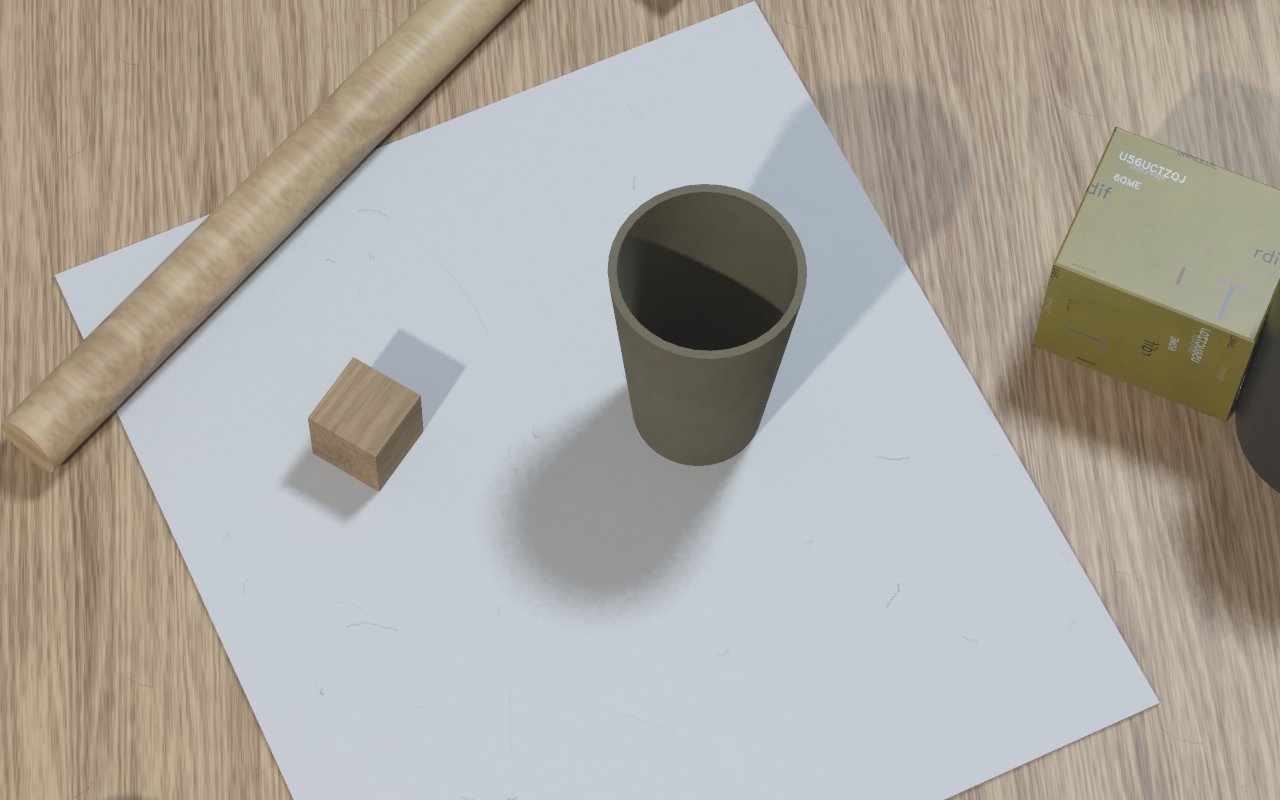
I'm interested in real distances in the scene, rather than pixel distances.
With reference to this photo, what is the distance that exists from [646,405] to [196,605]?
0.17 metres

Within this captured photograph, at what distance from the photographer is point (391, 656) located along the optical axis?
1.22m

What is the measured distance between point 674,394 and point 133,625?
0.20 metres

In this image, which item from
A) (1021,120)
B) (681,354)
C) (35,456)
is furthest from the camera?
(1021,120)

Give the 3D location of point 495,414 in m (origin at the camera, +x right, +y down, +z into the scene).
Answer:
(-0.051, 0.005, 1.265)

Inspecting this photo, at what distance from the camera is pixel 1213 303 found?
48.09 inches

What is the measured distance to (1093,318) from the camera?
1248mm

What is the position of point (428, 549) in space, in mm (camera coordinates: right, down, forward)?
(-74, 52, 1240)

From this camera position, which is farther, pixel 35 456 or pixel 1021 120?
pixel 1021 120

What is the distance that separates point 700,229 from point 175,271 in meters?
0.19

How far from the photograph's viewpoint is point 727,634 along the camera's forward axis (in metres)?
1.23

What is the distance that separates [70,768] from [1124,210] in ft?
1.34

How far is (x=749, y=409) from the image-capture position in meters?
1.22

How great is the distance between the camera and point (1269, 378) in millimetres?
1216

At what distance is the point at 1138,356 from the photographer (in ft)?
4.12

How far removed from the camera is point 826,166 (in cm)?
131.3
